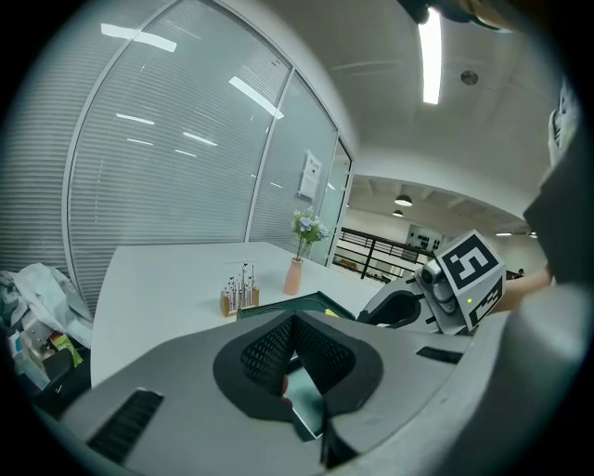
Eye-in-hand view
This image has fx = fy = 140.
Q1. Please estimate how far the spot at (308, 194) lies from the box at (306, 302).
A1. Approx. 140.3 cm.

Q2. how far away is the spot at (288, 109) from the spot at (265, 360)
A2. Approx. 150.8 cm.

Q3. which one closer to camera, the box at (306, 302) or the spot at (288, 109)?
A3. The box at (306, 302).

Q4. What distance is the spot at (260, 211) from the camera at?
A4. Approx. 110.2 cm.

Q5. How far off is the spot at (366, 315) from whoever took this picture?
A5. Approx. 17.5 cm.

Q6. Please verify whether the lens is less than 190 cm from the spot at (373, 190). Write 1 for yes and 0 for no.
A6. 0

Q7. The spot at (308, 194) and the spot at (265, 360): which is further from the camera?
A7. The spot at (308, 194).

